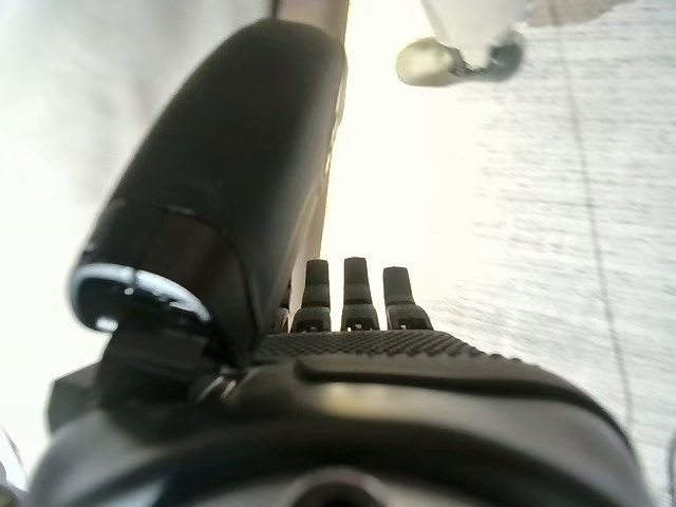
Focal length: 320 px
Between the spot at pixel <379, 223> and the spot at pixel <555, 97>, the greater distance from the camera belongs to the spot at pixel <379, 223>.
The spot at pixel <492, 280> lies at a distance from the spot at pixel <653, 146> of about 28.7 centimetres.
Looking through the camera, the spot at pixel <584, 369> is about 54.6 centimetres away.
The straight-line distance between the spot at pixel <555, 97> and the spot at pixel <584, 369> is 45.1 centimetres.
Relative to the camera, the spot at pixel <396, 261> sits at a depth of 64.2 centimetres.
